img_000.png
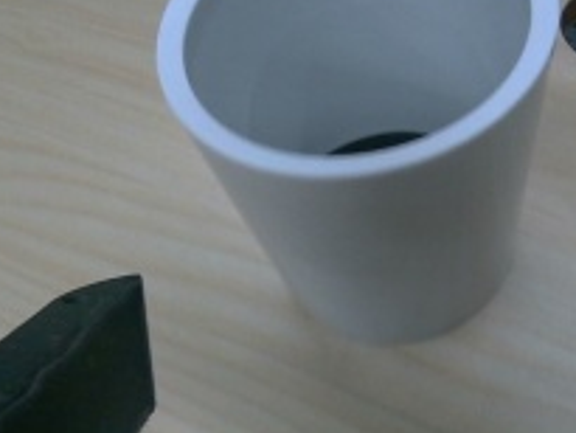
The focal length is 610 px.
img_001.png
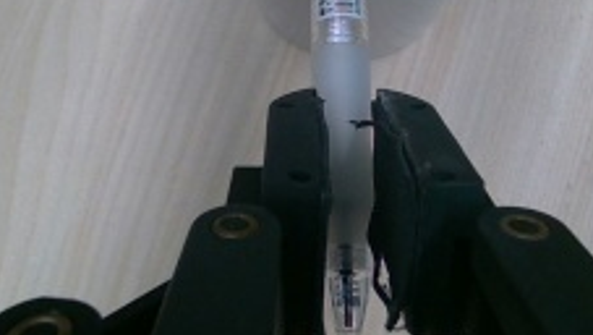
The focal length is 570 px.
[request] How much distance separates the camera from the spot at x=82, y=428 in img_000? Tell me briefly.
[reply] 75 mm from the camera.
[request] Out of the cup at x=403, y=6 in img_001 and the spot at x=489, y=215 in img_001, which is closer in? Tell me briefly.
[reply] the spot at x=489, y=215 in img_001
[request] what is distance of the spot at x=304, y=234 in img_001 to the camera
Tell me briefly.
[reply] The spot at x=304, y=234 in img_001 sits about 80 mm away.
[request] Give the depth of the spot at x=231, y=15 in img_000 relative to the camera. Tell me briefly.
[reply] That's 158 mm.
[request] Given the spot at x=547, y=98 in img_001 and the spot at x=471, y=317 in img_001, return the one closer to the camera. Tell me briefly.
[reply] The spot at x=471, y=317 in img_001, I think.
